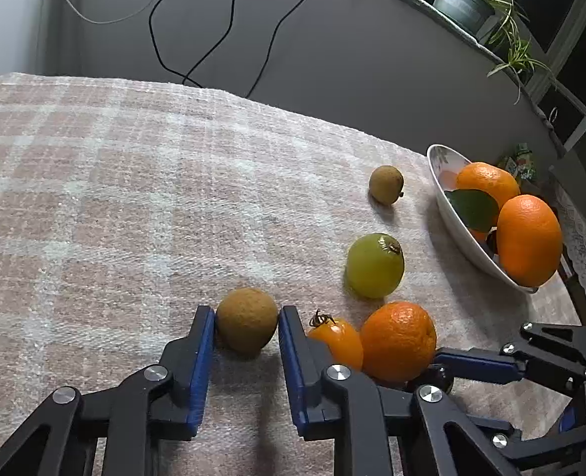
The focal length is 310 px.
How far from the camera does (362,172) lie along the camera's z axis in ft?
0.816

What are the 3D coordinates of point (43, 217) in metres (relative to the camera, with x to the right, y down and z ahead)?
(-0.117, -0.010, 0.110)

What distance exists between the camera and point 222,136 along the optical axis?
0.651ft

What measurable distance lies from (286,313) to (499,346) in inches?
8.10

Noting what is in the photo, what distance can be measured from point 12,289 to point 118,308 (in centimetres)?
5.0

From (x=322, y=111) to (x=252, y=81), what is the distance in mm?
163

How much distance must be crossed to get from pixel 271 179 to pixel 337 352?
4.60 inches

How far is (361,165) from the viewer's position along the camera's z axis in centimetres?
25.6

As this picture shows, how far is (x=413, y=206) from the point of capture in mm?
254

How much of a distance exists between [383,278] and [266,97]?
49.0 centimetres

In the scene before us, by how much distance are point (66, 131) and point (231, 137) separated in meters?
0.113

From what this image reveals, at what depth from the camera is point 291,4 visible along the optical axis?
1.266 feet

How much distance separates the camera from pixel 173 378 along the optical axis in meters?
0.073

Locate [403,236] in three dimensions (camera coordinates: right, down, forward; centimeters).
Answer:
(8.4, -0.1, 22.1)

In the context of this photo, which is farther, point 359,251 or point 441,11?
point 441,11

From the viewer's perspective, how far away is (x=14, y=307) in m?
0.082

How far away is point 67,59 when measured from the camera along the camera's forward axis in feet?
1.155

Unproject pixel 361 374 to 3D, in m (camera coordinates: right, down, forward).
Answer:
(0.021, 0.039, 0.081)

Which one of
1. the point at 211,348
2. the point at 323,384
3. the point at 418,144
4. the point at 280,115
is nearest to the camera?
the point at 323,384

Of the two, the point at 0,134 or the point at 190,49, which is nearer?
the point at 0,134

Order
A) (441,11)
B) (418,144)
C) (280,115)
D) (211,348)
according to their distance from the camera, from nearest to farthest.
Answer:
(211,348)
(280,115)
(441,11)
(418,144)

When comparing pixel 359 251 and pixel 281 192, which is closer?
pixel 359 251

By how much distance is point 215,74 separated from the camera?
46.0cm
